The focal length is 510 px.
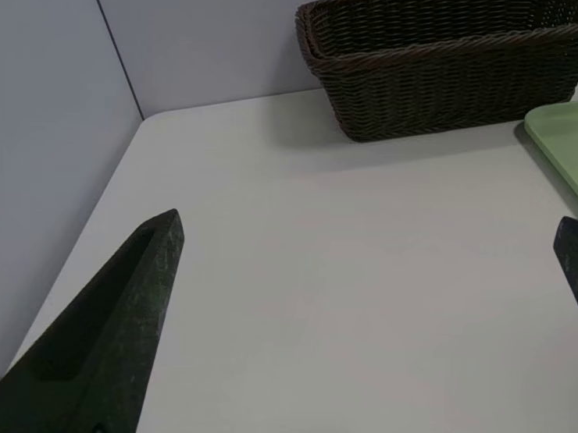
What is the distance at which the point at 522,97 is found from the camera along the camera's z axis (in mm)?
481

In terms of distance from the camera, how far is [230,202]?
1.566 ft

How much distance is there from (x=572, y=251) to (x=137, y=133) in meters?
0.60

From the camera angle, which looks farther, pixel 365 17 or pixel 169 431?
pixel 365 17

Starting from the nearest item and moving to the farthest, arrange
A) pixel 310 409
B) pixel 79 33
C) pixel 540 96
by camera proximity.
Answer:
pixel 310 409
pixel 540 96
pixel 79 33

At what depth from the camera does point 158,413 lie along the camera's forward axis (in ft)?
0.99

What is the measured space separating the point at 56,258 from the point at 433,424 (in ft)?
1.16

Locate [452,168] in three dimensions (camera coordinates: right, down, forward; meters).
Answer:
(0.151, -0.044, 0.455)

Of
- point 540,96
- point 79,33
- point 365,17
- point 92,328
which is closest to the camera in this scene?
point 92,328

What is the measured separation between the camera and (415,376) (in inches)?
11.25

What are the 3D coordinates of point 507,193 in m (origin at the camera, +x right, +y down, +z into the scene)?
(0.183, -0.020, 0.409)

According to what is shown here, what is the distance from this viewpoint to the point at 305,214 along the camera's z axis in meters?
0.44

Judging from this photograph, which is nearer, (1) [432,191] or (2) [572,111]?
(1) [432,191]

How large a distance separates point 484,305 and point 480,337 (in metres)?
0.03

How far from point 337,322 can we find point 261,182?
7.99 inches

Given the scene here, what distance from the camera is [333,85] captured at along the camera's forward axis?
464 mm

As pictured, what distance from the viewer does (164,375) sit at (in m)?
0.32

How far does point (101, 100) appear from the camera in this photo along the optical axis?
1.904 ft

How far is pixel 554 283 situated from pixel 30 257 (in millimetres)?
399

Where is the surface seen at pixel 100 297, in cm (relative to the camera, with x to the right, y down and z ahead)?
(-3.4, 1.5, 9.4)

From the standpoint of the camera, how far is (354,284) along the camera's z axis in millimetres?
357

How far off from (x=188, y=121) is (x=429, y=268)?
1.310ft

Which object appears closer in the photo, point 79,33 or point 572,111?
point 572,111
